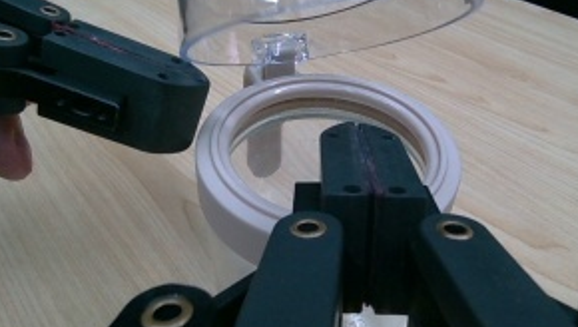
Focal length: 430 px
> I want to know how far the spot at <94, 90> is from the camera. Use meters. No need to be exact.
About 0.11 meters.
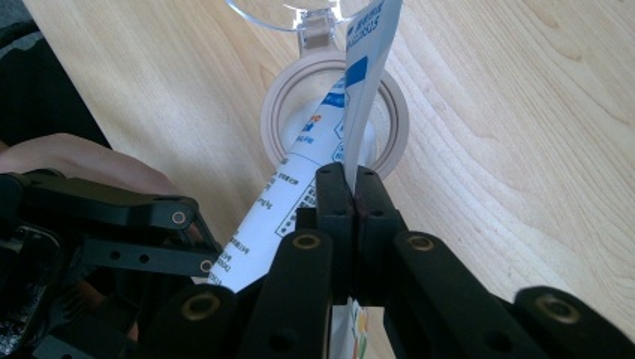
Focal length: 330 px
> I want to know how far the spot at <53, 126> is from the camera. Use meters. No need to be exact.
About 0.30 meters.
